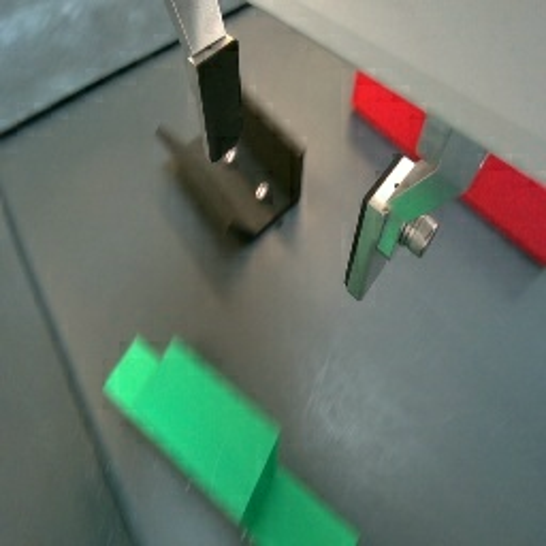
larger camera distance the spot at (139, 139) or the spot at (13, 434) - The spot at (139, 139).
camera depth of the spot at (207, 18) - 139 mm.
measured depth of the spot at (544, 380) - 253 mm.
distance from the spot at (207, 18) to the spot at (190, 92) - 291 mm.
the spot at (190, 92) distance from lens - 409 mm.
